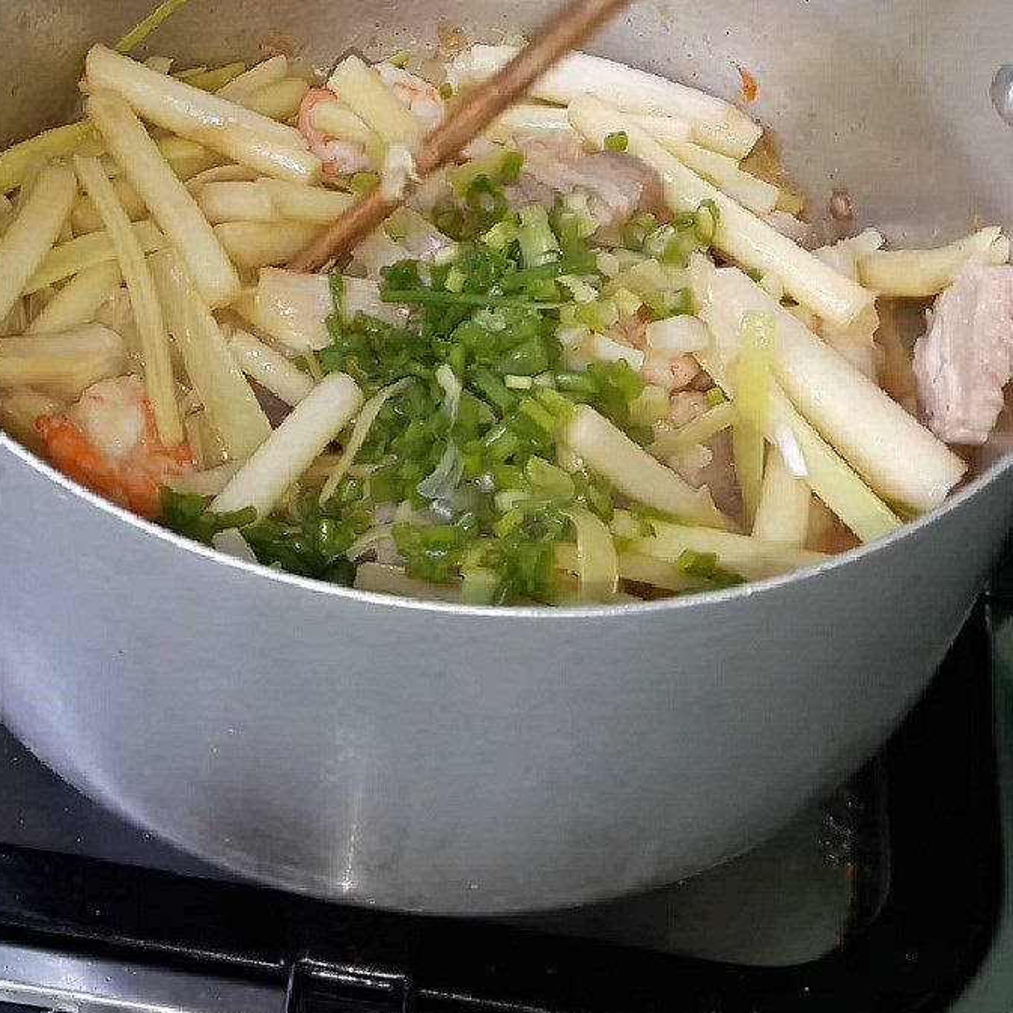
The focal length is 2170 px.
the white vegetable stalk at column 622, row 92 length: 5.7 cm
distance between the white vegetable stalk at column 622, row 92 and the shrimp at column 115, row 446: 12.7 cm
